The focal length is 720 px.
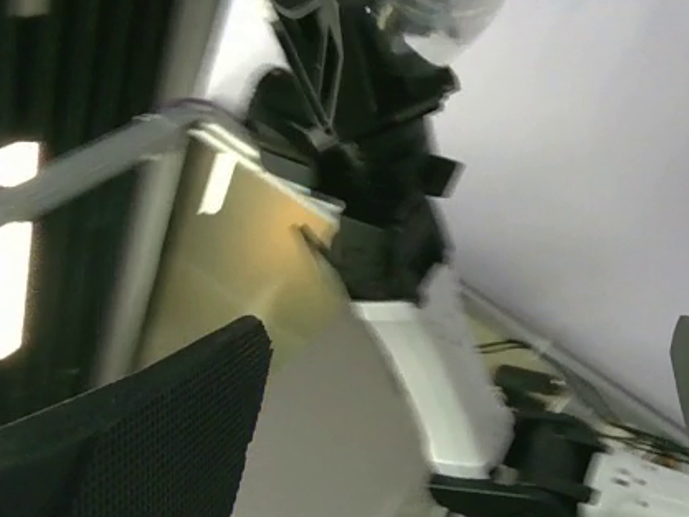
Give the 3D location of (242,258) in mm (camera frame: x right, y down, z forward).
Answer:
(-473, -3, 3602)

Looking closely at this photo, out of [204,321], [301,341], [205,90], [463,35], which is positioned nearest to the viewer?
[463,35]

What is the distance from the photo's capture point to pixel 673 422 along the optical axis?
0.84 metres

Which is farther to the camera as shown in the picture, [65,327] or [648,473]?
[65,327]

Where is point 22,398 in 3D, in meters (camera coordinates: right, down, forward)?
(-1.556, 0.689, 3.883)

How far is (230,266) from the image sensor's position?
367.2cm

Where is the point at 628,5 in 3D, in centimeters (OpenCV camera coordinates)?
(27.1, -24.3, 64.1)

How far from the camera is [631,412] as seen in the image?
0.83m

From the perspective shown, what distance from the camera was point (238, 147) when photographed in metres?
0.96

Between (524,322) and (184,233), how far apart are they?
118.69 inches

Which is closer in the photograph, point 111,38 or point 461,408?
point 461,408

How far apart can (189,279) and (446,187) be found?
3485 mm

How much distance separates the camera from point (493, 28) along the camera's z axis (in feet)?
2.39

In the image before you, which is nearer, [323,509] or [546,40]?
[546,40]

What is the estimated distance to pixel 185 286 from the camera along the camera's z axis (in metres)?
3.88

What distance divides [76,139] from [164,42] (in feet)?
1.61

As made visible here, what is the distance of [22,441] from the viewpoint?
8.8 centimetres

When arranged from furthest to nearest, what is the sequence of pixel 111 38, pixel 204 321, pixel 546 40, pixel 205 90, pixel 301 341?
1. pixel 204 321
2. pixel 301 341
3. pixel 111 38
4. pixel 205 90
5. pixel 546 40

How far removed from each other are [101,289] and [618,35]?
3.53m

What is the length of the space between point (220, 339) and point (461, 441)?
1.488 ft

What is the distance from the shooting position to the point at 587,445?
560 millimetres

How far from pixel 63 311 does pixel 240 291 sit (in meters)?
0.81

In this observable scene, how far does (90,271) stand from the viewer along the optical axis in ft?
11.92
